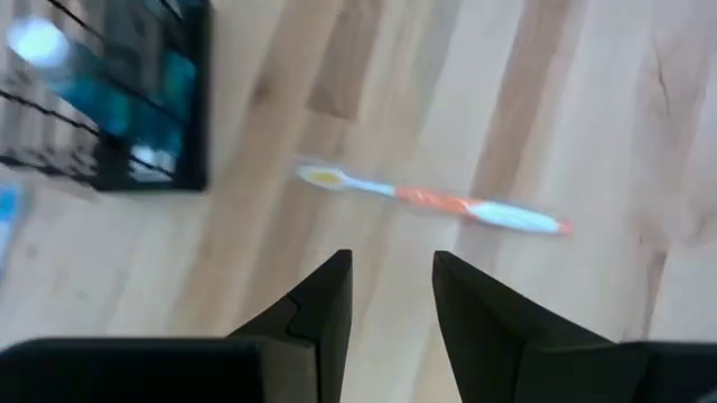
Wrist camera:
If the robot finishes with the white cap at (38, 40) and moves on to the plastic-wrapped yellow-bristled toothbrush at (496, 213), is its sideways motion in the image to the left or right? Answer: right
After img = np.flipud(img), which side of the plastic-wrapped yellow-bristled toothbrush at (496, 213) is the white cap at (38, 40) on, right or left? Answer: left
